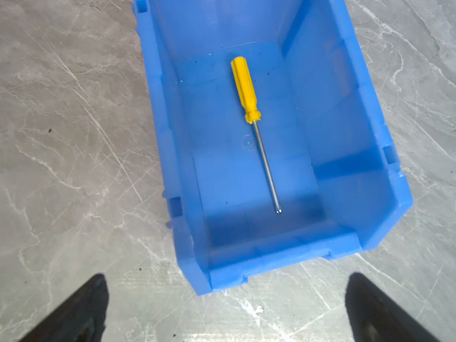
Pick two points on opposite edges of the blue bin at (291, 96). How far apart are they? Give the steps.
Real span ≈ 15.4 cm
Opposite edges: (156, 130), (369, 77)
Apparent span = sqrt((369 - 156)^2 + (130 - 77)^2) = 219 px
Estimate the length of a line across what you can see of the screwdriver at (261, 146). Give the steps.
Real span ≈ 16.4 cm
Opposite edges: (237, 57), (279, 213)
Apparent span = sqrt((279 - 237)^2 + (213 - 57)^2) = 162 px
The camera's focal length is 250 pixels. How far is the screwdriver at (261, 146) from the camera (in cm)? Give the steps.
Depth = focal length * real span / apparent span = 250 * 16.4 / 162 = 25.3 cm
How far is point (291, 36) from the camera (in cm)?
26.0
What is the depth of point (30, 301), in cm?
24.0
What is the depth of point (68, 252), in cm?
25.0
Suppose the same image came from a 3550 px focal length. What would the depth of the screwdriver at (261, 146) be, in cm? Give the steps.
Depth = focal length * real span / apparent span = 3550 * 16.4 / 162 = 359.4 cm
